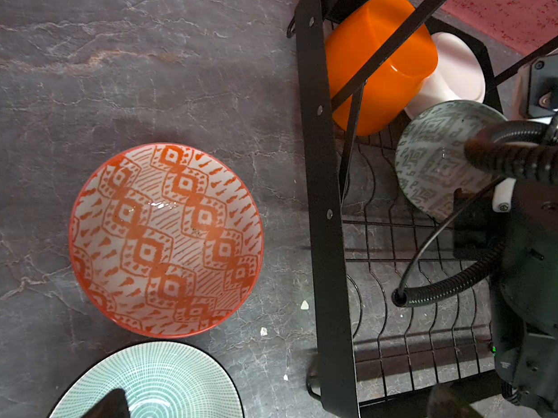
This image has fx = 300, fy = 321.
If this picture were projected onto a screen, which side would the red-orange patterned bowl @ column 167, row 235 be on for the audience in front: right or left?

left

Suppose a half-photo thumbnail must include the part of the dish rack @ column 388, row 349. Which half, right or left, should it show?

right

